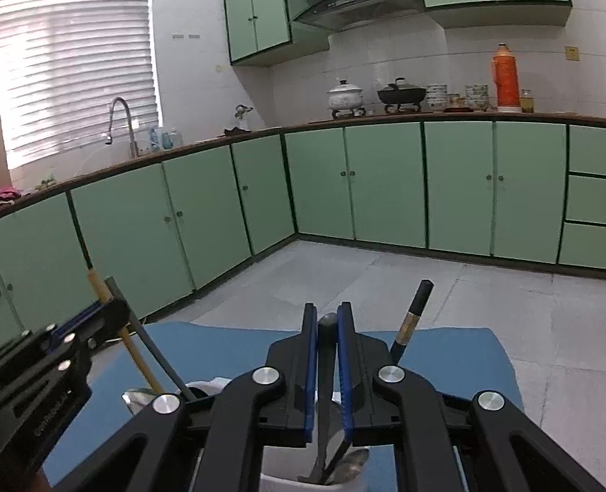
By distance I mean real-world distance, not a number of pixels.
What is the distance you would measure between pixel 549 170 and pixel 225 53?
233.9 cm

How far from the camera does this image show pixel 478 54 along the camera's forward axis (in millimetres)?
1516

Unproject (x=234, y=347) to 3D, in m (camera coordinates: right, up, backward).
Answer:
(-0.104, -0.153, -0.466)

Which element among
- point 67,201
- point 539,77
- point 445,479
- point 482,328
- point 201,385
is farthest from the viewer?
point 539,77

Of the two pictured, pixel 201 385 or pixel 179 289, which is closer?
pixel 201 385

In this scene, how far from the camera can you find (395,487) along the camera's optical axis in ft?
0.745

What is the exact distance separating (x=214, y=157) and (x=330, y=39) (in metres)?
1.352

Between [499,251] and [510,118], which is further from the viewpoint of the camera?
[499,251]

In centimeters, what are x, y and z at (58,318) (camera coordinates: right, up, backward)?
(-109.0, -33.0, -110.8)

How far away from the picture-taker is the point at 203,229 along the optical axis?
65.36 inches

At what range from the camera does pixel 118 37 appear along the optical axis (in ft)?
4.922

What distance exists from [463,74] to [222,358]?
203.8 centimetres

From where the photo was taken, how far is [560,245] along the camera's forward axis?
1207 millimetres

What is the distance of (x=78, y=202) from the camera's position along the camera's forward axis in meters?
1.137

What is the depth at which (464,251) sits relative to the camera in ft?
5.155

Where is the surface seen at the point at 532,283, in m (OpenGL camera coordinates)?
(1.091, -0.194, -1.262)

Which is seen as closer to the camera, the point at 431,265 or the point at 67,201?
the point at 67,201

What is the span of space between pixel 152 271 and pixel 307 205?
109.9 centimetres

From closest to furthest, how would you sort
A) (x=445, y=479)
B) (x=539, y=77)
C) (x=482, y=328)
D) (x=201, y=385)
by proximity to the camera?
(x=445, y=479)
(x=201, y=385)
(x=482, y=328)
(x=539, y=77)

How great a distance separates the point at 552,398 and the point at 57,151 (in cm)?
248.7

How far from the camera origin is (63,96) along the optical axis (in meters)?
1.345

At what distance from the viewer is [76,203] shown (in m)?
1.131

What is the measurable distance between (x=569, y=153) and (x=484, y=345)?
126.6cm
